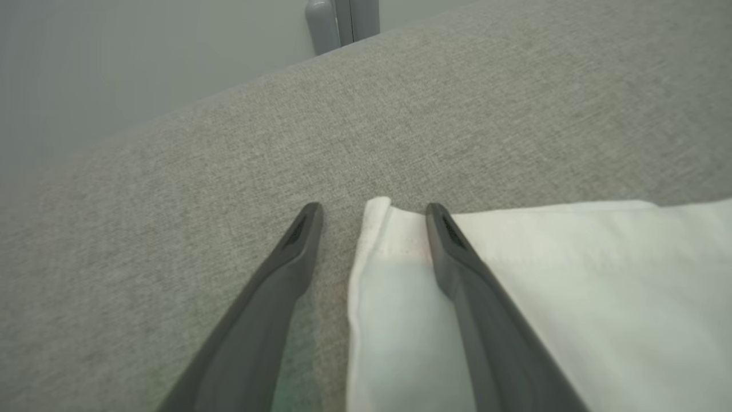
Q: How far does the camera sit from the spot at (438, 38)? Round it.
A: 14 cm
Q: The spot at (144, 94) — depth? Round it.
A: 37 cm
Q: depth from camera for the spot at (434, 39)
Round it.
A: 14 cm
